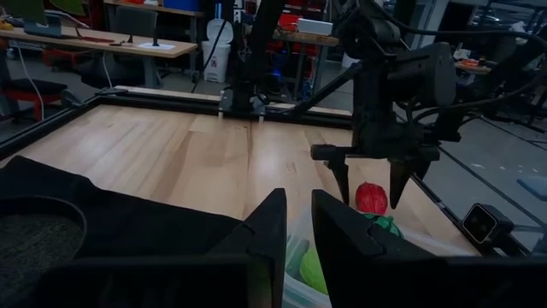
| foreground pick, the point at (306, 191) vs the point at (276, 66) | the point at (306, 191) |
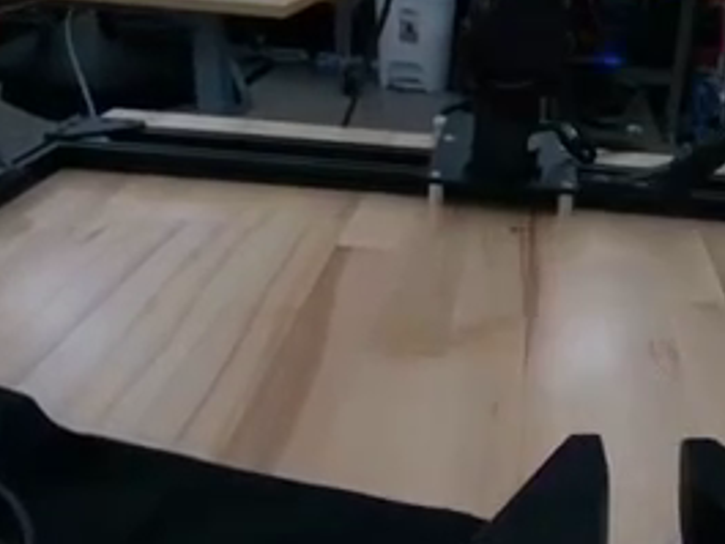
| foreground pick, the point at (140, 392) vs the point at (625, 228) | the point at (140, 392) |
